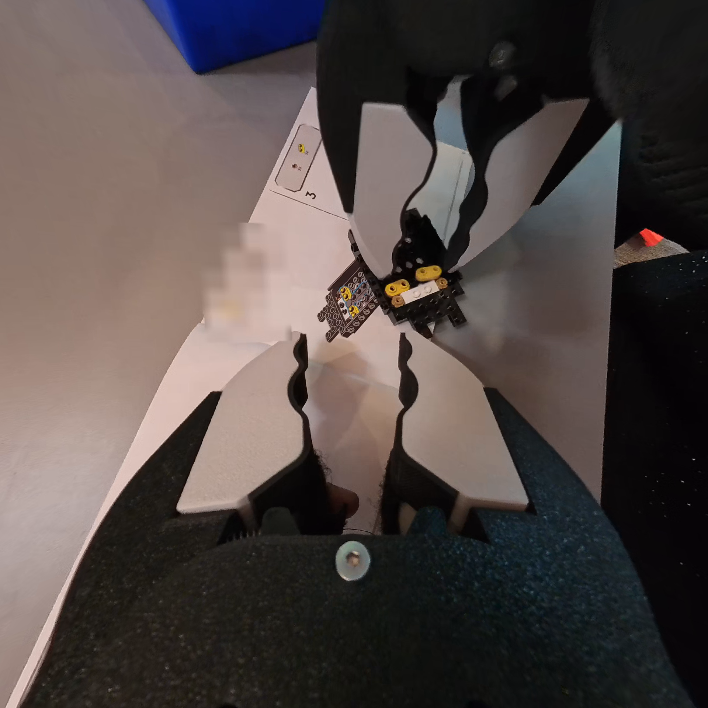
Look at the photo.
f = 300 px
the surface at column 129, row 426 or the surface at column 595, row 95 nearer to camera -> the surface at column 595, row 95
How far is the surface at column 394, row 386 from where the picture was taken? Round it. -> around 0.17 m
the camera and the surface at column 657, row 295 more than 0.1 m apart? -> yes
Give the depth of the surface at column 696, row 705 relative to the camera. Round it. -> around 0.14 m
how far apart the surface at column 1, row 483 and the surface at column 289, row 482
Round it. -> around 0.16 m
